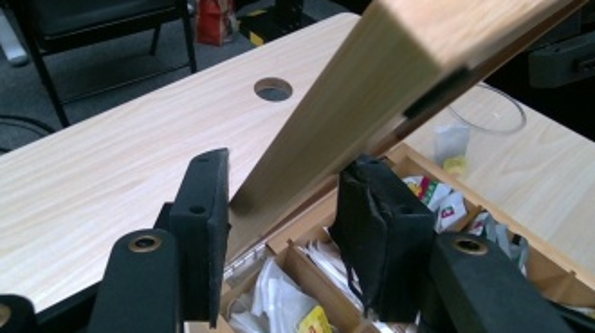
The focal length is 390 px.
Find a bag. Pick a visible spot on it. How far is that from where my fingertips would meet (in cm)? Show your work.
Where the fingertips would meet: pixel (288, 186), depth ≈ 11.2 cm
Bag: pixel (217, 18), depth ≈ 156.4 cm
Forward = object depth − fingertip depth = 156.4 − 11.2 = 145.2 cm
Right of the fingertips ≈ -14.4 cm
Down from the fingertips ≈ -58.6 cm
Straight-line distance = √(forward² + right² + down²) = √(145.2² + (-14.4)² + (-58.6)²) = 157.2 cm
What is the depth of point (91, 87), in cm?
144.1
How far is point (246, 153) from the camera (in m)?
0.424
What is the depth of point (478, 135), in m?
0.338
